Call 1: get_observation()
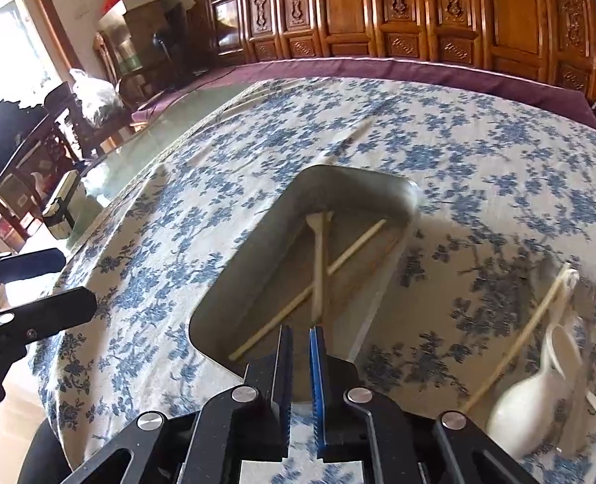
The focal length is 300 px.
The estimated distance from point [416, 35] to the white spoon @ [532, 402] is 124.3 cm.
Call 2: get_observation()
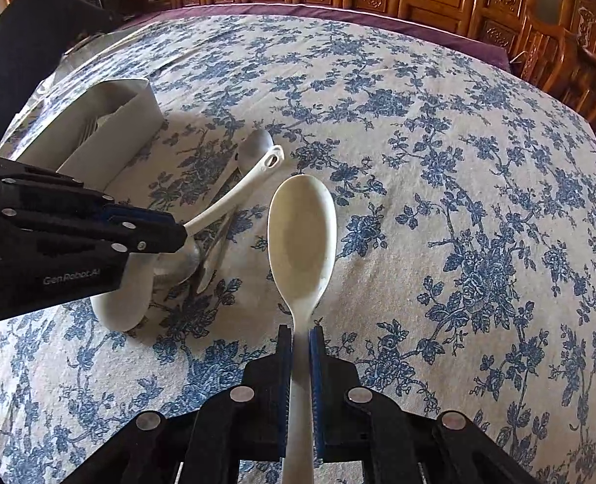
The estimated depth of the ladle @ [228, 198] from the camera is 19.7 cm.
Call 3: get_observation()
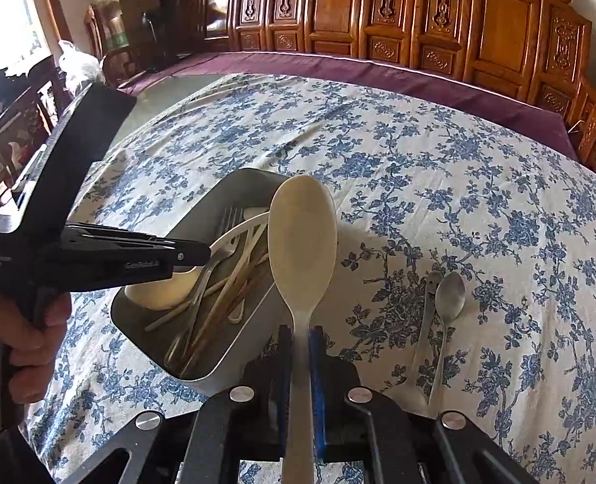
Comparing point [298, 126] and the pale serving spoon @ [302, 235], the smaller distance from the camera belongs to the pale serving spoon @ [302, 235].
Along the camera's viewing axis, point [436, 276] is 26.7 cm out.
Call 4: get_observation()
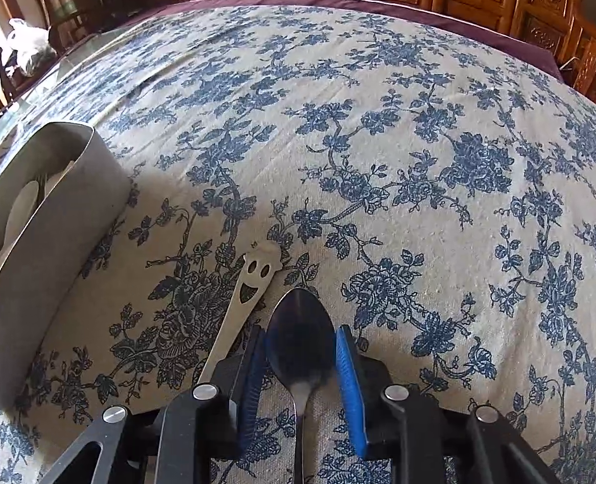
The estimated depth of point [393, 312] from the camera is 12.9 cm.
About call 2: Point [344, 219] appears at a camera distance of 20.9 cm.
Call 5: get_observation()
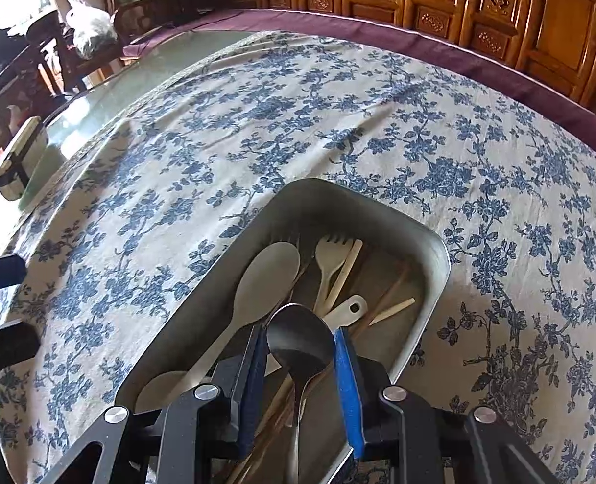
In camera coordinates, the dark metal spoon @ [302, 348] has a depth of 11.3 cm.
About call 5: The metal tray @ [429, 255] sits 18.0 cm from the camera.
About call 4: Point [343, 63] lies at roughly 25.0 cm from the camera.
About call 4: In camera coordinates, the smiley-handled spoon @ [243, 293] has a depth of 14.0 cm.
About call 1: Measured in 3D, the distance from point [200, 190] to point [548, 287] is 44.2 cm.
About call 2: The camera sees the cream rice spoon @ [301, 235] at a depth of 13.8 cm.
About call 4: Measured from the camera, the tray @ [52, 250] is 13.2 cm away.
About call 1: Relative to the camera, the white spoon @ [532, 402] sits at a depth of 13.0 cm.
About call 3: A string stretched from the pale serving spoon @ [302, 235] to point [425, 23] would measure 119.6 cm.
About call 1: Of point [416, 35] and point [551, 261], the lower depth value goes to point [551, 261].
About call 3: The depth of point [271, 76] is 65.0 cm.
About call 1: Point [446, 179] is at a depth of 31.7 cm.
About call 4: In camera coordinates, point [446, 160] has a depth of 17.5 cm.
